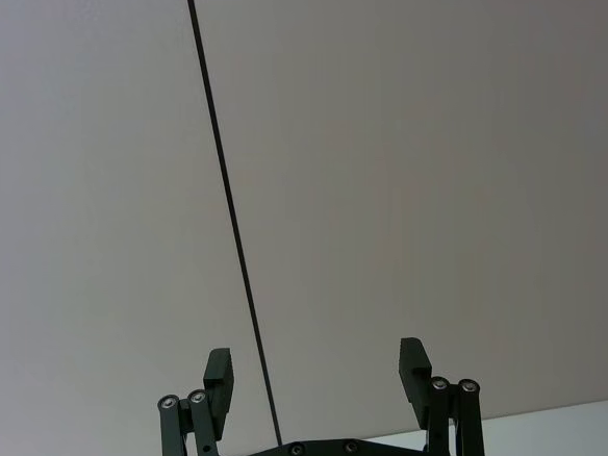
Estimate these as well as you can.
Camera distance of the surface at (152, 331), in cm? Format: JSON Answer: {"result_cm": 34.4}
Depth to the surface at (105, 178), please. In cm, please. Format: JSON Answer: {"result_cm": 29.9}
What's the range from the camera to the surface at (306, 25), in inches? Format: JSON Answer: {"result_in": 10.6}
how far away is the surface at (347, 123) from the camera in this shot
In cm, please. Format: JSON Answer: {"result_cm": 29.0}
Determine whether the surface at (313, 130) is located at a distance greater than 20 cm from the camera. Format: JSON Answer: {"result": true}
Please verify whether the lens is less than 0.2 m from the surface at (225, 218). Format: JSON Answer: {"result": false}
